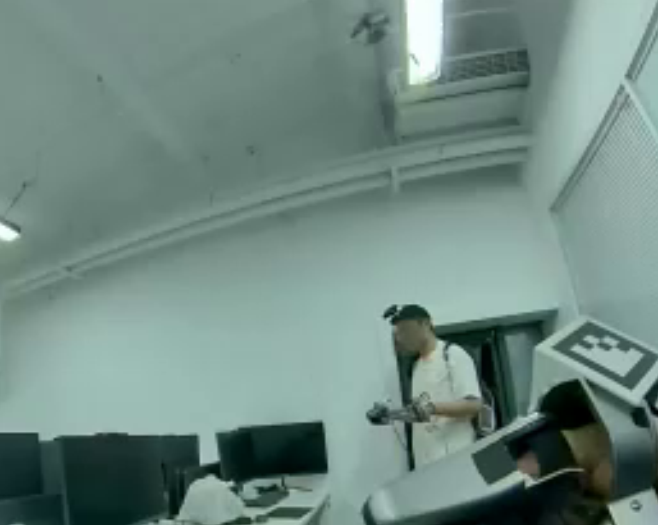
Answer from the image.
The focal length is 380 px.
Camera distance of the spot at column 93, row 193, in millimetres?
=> 2971 millimetres.
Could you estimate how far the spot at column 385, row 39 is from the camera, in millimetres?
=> 2555 millimetres.
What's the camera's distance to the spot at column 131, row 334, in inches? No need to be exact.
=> 115 inches.
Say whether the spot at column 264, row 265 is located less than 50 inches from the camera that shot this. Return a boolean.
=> False
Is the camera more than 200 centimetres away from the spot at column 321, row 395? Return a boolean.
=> True
